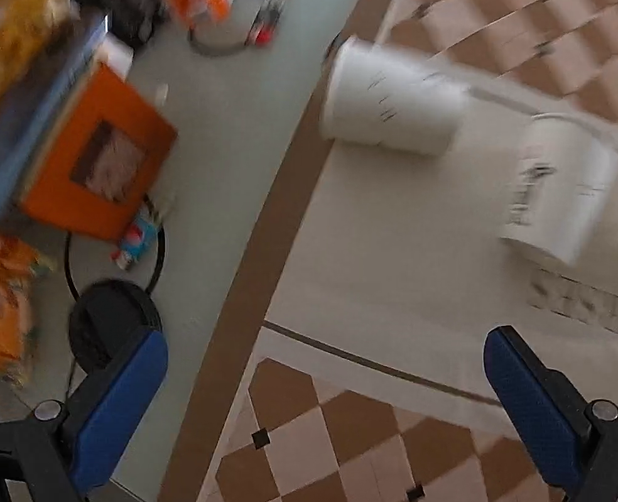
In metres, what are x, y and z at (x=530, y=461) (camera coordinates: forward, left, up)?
(0.229, -0.167, -0.167)

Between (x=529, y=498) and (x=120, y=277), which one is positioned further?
(x=120, y=277)

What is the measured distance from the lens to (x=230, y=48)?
332mm

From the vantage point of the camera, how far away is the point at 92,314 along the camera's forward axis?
0.28m

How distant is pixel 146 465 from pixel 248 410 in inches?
4.61

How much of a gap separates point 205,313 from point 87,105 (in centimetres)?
17.8

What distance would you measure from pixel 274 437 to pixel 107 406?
21.3 centimetres

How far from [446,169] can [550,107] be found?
0.12 m

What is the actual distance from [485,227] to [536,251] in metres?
0.05

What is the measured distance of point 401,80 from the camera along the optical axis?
0.23 meters

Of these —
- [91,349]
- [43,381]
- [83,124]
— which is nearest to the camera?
[83,124]

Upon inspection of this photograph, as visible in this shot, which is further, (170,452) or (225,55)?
(225,55)

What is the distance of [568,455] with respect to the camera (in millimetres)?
63

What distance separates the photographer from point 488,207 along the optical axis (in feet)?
0.88

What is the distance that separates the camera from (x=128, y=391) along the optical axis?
3.65 inches

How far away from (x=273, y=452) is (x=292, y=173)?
0.711 feet

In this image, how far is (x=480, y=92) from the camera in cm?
28.3

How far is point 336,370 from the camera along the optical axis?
0.881 feet

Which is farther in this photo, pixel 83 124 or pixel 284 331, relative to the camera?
pixel 284 331

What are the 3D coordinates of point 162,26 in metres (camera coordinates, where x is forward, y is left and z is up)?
(0.356, 0.168, 0.247)

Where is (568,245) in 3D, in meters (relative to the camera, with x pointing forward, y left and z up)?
(0.208, -0.166, 0.000)

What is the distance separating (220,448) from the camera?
271 mm

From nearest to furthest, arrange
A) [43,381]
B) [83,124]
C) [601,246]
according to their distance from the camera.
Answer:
[83,124] → [601,246] → [43,381]
